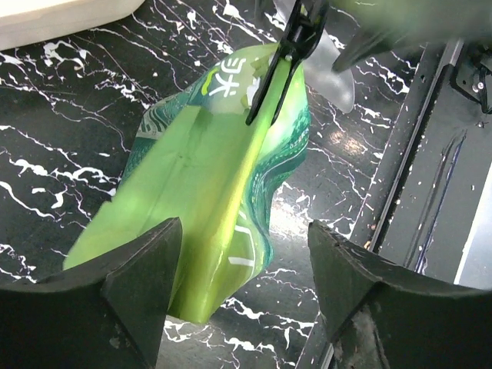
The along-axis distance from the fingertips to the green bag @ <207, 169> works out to 3.8 cm.
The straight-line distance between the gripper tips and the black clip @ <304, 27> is 11.3 cm.
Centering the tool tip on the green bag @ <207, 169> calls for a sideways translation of 2.1 cm to the left.
